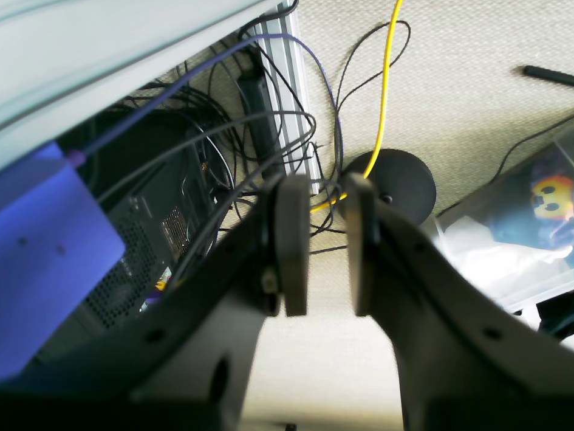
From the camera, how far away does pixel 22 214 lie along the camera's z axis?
0.11m

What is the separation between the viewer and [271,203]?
102 mm

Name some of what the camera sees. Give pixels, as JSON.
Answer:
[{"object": "yellow cable", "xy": [384, 88]}]

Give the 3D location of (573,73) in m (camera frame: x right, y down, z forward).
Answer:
(0.498, -0.247, 0.522)

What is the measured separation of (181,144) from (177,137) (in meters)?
0.06

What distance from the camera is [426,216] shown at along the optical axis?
73.1cm

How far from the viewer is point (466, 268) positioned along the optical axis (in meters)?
0.64

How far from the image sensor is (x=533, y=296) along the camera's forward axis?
0.47m

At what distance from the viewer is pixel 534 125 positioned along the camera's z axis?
1.928 ft

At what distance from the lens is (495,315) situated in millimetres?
58

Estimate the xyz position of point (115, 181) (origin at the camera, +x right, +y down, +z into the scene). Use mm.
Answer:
(-238, -48, 498)

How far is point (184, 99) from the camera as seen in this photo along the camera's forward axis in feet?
2.26

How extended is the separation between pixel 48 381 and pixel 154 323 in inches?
0.68

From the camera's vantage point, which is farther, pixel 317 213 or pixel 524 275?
pixel 317 213

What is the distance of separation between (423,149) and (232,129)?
1.294ft

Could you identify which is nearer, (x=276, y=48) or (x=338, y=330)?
(x=276, y=48)

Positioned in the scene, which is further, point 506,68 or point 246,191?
point 246,191

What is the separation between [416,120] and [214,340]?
652 mm
